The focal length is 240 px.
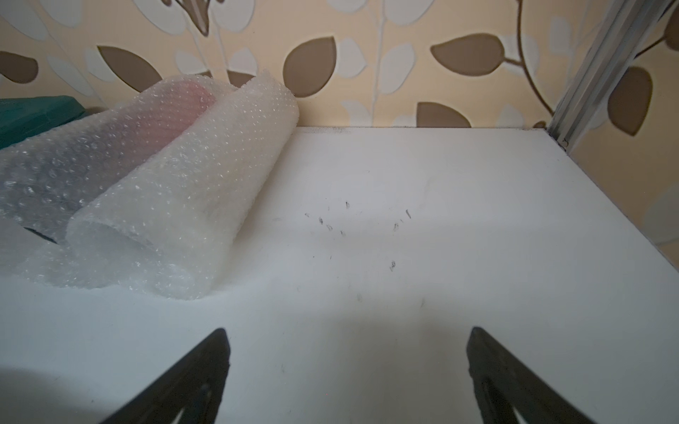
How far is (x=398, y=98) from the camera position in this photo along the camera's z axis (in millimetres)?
414

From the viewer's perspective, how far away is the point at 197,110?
0.31 m

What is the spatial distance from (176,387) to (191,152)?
20.2 centimetres

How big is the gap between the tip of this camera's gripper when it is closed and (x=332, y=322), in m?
0.10

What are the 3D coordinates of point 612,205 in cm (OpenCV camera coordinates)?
(30.1, -0.3, 26.5)

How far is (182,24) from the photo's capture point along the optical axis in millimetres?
384

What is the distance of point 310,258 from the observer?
0.23 m

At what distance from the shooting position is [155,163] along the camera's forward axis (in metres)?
0.20

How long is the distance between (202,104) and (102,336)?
0.875 feet

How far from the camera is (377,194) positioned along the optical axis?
29.4 cm

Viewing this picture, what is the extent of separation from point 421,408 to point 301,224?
0.592 feet

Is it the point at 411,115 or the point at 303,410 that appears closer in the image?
the point at 303,410

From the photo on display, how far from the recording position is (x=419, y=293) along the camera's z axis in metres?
0.20

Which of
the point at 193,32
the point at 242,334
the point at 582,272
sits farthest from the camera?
the point at 193,32

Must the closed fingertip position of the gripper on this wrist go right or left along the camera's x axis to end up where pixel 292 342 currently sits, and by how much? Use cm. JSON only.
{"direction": "left", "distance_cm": 3.8}

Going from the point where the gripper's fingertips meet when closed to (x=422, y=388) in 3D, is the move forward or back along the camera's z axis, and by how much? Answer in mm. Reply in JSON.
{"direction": "forward", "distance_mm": 60}

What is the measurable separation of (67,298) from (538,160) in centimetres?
54.9

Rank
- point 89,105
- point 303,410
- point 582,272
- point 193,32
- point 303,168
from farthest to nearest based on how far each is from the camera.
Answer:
point 89,105 > point 193,32 > point 303,168 > point 582,272 > point 303,410

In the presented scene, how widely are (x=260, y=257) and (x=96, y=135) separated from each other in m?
0.18

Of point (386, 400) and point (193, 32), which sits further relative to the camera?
point (193, 32)

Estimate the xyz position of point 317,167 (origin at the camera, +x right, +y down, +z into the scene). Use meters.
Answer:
(-0.036, -0.055, 0.341)

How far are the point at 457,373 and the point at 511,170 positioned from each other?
262 mm

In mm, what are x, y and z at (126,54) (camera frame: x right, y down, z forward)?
(-390, -258, 426)

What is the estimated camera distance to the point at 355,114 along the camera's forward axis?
0.44 meters

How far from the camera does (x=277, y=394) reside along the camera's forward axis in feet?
0.52

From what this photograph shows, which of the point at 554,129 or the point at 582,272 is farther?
the point at 554,129

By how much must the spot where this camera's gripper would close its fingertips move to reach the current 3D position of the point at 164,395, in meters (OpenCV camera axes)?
(-0.049, -0.003, -0.031)
